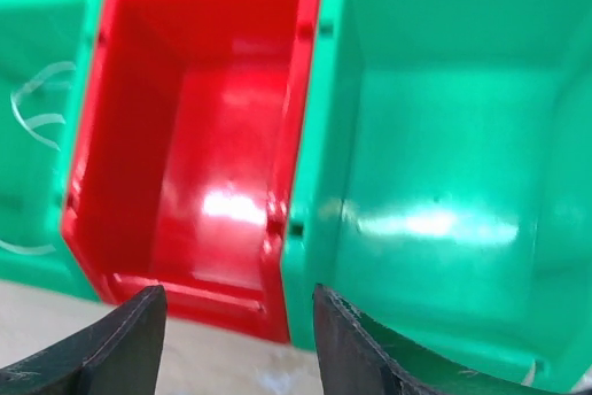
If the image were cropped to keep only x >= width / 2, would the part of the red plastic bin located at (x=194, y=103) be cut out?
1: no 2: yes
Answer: 2
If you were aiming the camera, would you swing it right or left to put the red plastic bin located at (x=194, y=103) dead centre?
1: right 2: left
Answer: 2
